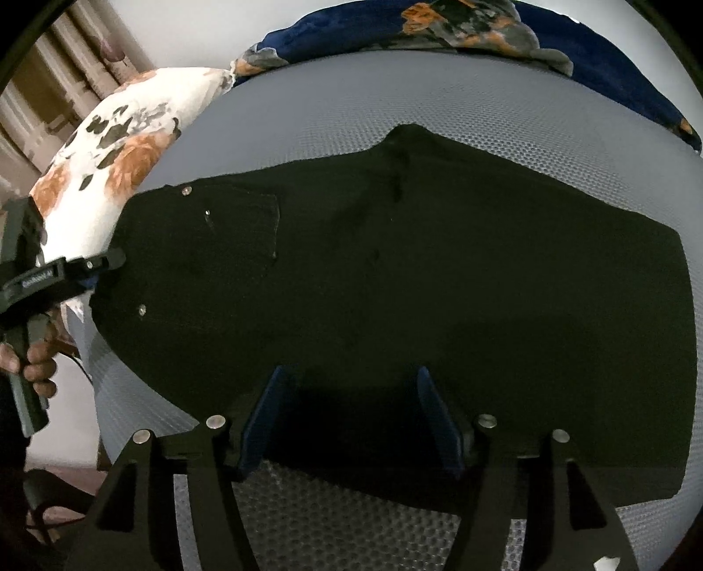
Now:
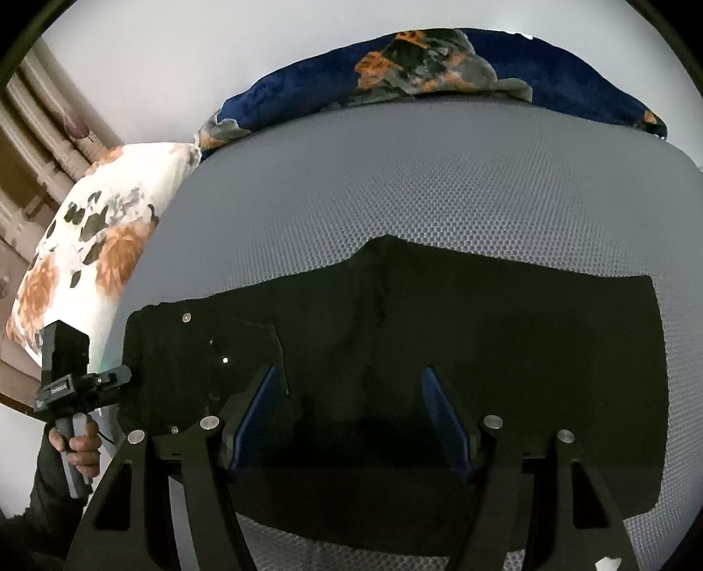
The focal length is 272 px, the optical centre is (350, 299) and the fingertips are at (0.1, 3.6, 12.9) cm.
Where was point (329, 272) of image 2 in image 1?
[346, 157]
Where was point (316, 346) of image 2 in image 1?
[318, 214]
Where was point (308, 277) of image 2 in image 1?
[324, 162]
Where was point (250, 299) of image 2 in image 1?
[258, 176]
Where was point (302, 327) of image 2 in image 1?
[308, 197]
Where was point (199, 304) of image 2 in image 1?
[204, 181]
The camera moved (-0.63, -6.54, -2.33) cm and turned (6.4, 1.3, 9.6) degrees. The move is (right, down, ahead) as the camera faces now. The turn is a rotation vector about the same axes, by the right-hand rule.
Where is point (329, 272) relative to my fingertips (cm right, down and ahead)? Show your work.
In image 1: (346, 157)
Lens distortion: too large to triangulate
Depth by eye ≈ 22.5 cm
Right of the camera = (x − centre x) × depth / focal length = (329 − 350) × 22.5 / 272 = -1.7 cm
Down from the camera = (y − centre y) × depth / focal length = (272 − 299) × 22.5 / 272 = -2.2 cm
From the fingertips = (right, down, depth) − fingertips = (-1.7, -2.2, 22.5) − (0.1, 3.6, 12.9) = (-1.8, -5.8, 9.6) cm
If I closed now, would that point be between the fingertips? no
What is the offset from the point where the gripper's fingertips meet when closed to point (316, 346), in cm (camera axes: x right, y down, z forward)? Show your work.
In image 1: (318, 214)
Lens distortion: small
With the camera's turn undone = (318, 214) rotated by (-6.4, -1.3, -9.6) degrees = (302, 253)
Shift in y = 253 − 346 = -93 px
Pixels from centre = 253 − 299 = -46 px
Depth = (focal length × move down − pixels from centre × move ahead) / shift = (272 × (-6.54) − (-46) × (-2.33)) / (-93) = (-1778.88 − 107.18) / (-93) = -1886.06 / (-93) = 20.3 cm
Right of the camera = (x − centre x) × depth / focal length = (316 − 350) × 20.3 / 272 = -2.5 cm
Down from the camera = (y − centre y) × depth / focal length = (346 − 299) × 20.3 / 272 = 3.5 cm
From the fingertips = (right, down, depth) − fingertips = (-2.5, 3.5, 20.3) − (0.1, 3.6, 12.9) = (-2.6, -0.1, 7.4) cm
If I closed now, would that point be between the fingertips? no
